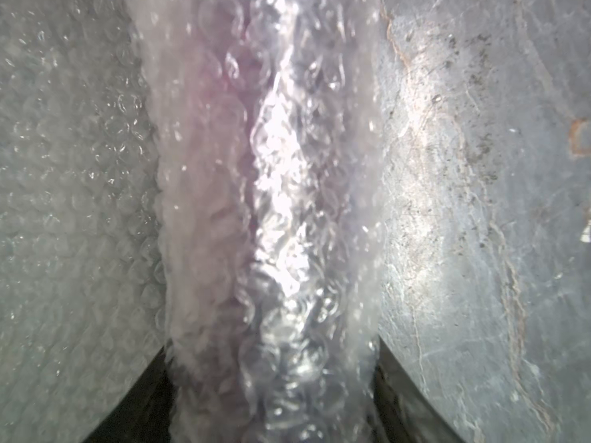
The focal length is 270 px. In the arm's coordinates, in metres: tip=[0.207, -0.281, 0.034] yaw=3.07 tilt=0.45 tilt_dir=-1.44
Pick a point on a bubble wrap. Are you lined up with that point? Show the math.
Bubble wrap: at (35, 171)
Spot straight below the gripper: (278, 314)
Gap right in the image: about -0.109 m
Gap up in the image: about 0.059 m
Image right, in the arm's axes = (cos(yaw), sin(yaw)) = (cos(3.07), sin(3.07)) = (-0.997, 0.072)
Image up, in the arm's axes = (-sin(yaw), cos(yaw)) = (-0.072, -0.997)
Move = gap right * image right + gap up * image up = -0.109 * (-0.997, 0.072) + 0.059 * (-0.072, -0.997) = (0.104, -0.067) m
Goal = tip + move = (0.207, -0.281) + (0.104, -0.067) = (0.311, -0.348) m
Length of the move = sqrt(0.104^2 + (-0.067)^2) = 0.124 m
Lined up (within 0.02 m)? 0.124 >= 0.02, so no
